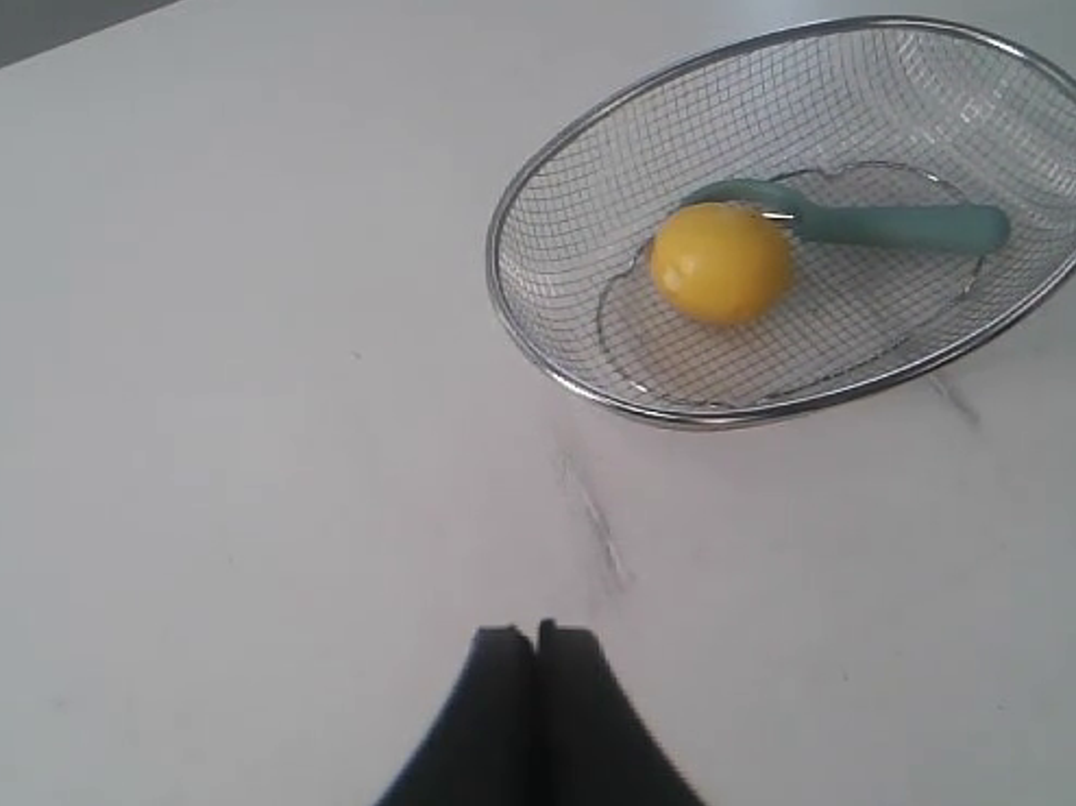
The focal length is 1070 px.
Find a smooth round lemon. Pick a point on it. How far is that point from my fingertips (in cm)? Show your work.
Where the fingertips would meet: pixel (534, 705), depth ≈ 12.0 cm
Smooth round lemon: pixel (719, 260), depth ≈ 47.9 cm
Forward = object depth − fingertip depth = 47.9 − 12.0 = 35.9 cm
Right of the fingertips ≈ 8.8 cm
Down from the fingertips ≈ -10.3 cm
Straight-line distance = √(forward² + right² + down²) = √(35.9² + 8.8² + (-10.3)²) = 38.4 cm
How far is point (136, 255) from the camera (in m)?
0.60
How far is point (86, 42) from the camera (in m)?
0.72
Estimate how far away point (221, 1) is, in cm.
73.4
